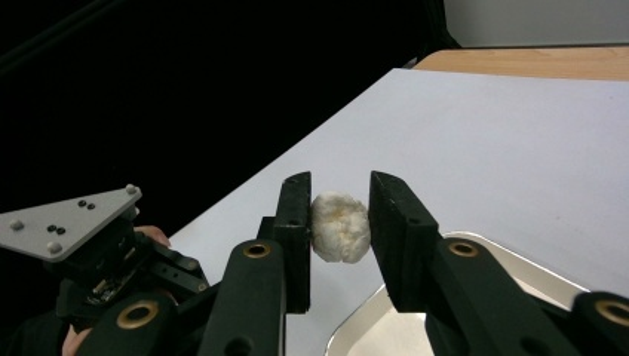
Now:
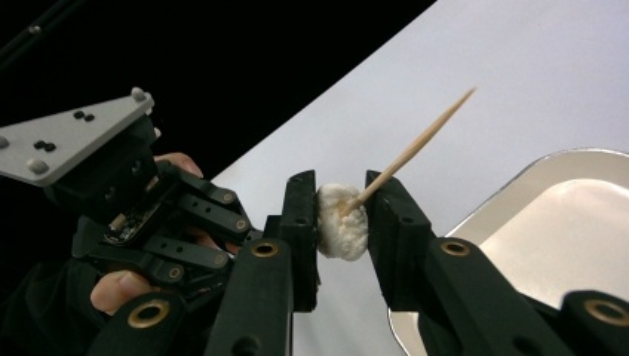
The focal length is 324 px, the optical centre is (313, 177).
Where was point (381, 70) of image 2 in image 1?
[327, 143]
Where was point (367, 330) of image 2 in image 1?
out of view
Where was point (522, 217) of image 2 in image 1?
hidden
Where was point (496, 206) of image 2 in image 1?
hidden
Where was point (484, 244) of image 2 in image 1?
hidden
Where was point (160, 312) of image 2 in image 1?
on the gripper
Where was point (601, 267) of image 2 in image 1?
hidden
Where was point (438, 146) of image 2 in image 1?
hidden
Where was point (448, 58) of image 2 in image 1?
[380, 140]
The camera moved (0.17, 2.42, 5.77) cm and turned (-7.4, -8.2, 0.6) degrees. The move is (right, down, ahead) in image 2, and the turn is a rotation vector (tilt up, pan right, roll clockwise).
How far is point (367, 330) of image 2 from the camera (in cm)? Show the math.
Same point in image 1: out of view, so can't triangulate
Estimated depth ≈ 19.3 cm
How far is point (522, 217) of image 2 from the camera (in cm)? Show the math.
Same point in image 1: hidden, so can't triangulate
Estimated depth ≈ 18.4 cm
